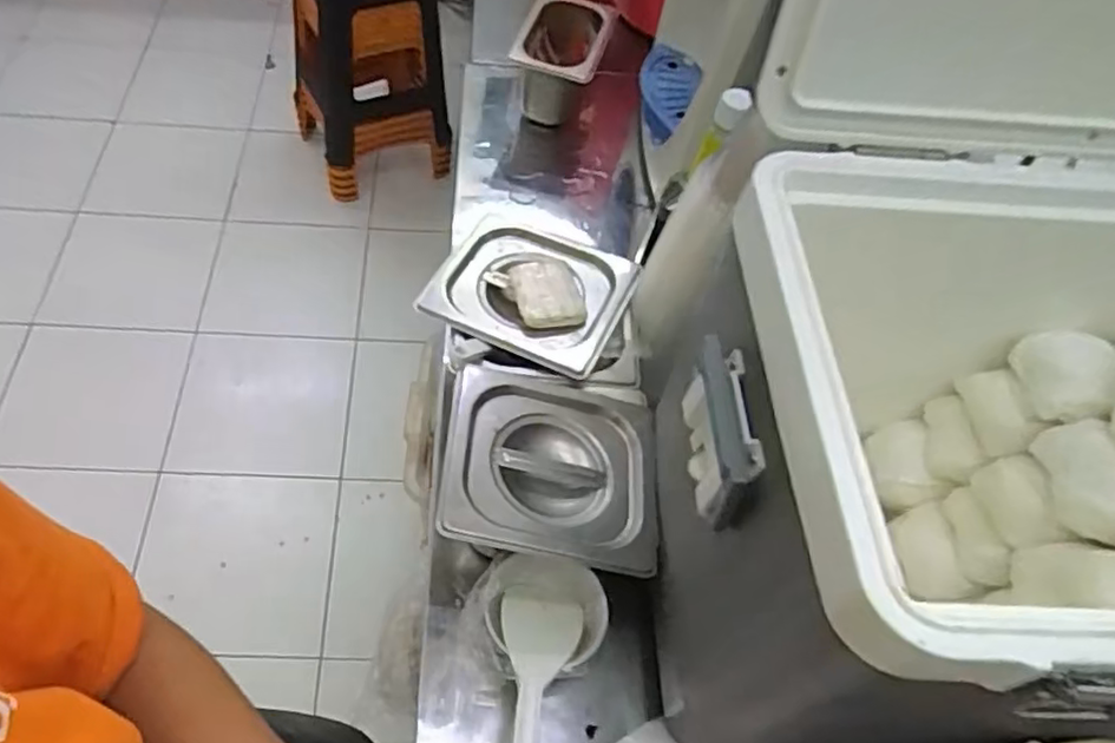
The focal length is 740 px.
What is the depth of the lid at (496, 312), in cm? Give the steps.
Opposite edges: (445, 258), (615, 330)
Physical span ≈ 18.2 cm
Span in the image = √((615 - 445)² + (330 - 258)²) = 185 px
Distance = focal length · physical span / span in the image = 740 · 18.2 / 185 = 72.8 cm
